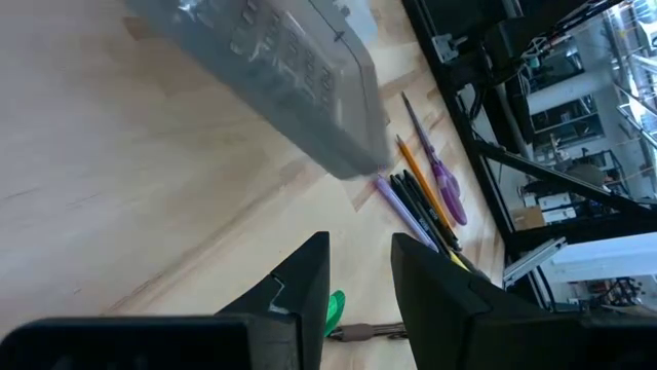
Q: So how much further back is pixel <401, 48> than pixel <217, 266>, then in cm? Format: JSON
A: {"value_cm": 35.7}
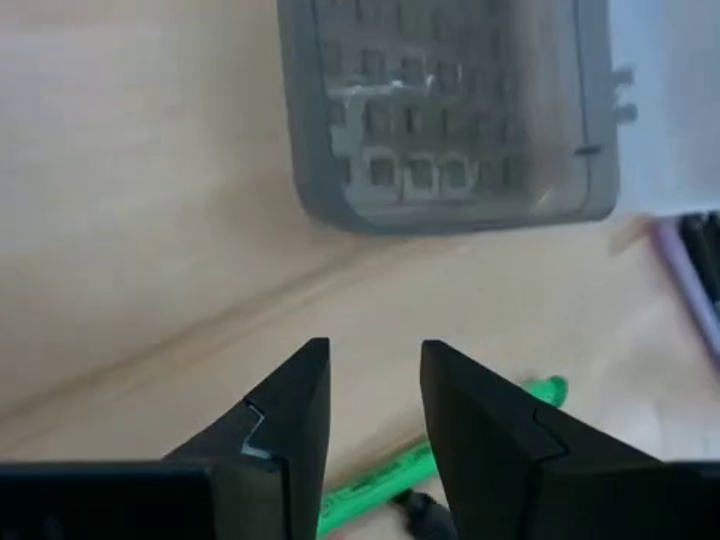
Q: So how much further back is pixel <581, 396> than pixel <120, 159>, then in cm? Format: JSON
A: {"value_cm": 14.8}
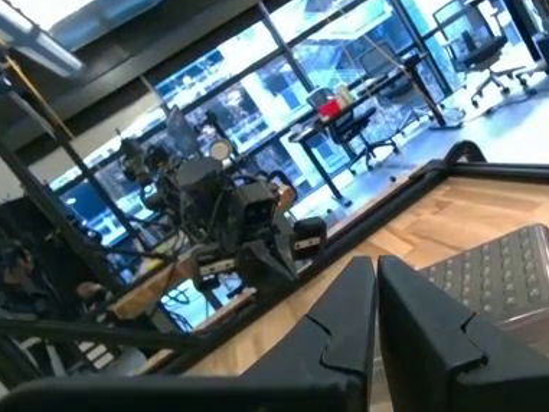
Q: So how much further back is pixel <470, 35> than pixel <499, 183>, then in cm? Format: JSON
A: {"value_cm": 347.0}
